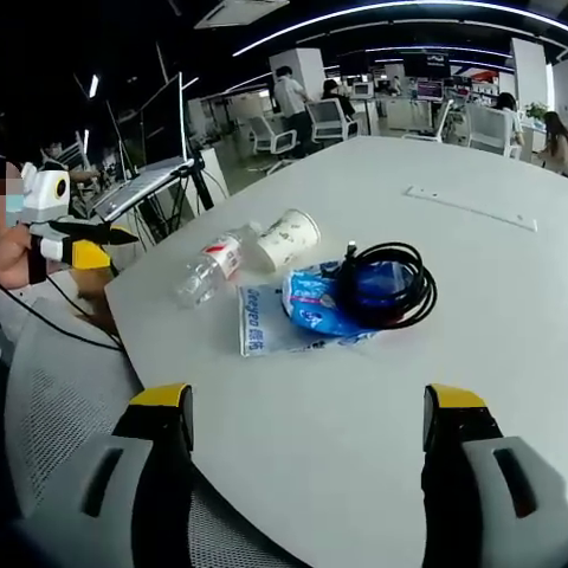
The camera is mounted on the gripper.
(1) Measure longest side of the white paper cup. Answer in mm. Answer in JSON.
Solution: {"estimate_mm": 88}
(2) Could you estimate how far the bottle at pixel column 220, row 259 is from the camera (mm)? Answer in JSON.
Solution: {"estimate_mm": 337}
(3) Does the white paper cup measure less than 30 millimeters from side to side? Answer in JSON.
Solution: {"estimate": false}
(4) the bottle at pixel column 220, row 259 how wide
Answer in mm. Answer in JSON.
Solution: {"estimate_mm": 55}
